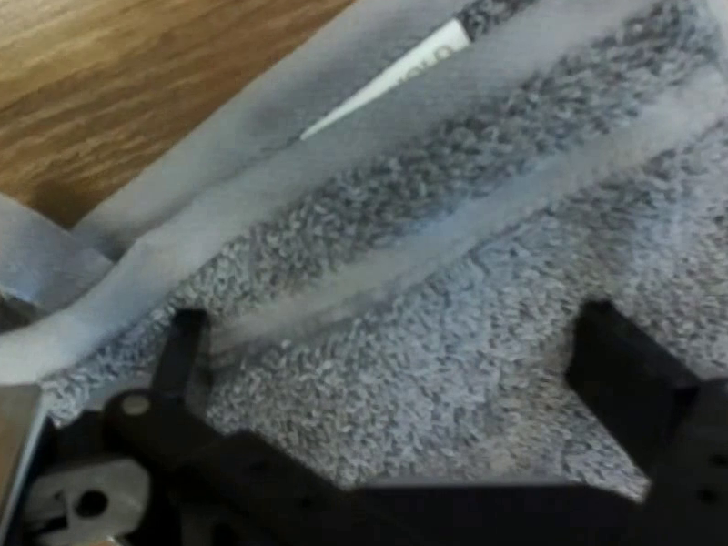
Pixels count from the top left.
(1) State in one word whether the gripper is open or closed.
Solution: Open
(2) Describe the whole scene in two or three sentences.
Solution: A gray, fuzzy towel with smooth lighter bands lies on a brown wood-grain surface, with a small white tag with partly visible lettering showing among its folds. The black fingers of a gripper reach in from the bottom of the picture over the towel.
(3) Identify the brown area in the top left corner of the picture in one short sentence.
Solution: It is a surface with a wood-grain look.
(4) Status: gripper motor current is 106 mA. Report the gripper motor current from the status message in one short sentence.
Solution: The gripper motor current is 106 mA.
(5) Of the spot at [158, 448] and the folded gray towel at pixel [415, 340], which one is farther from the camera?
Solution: folded gray towel at pixel [415, 340]
